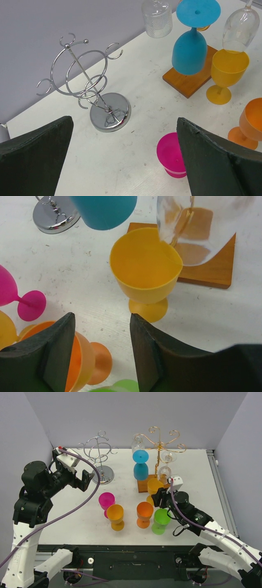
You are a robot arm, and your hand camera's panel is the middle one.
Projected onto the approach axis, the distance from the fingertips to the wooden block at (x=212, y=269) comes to 16 centimeters.
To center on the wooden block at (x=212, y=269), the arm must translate right.
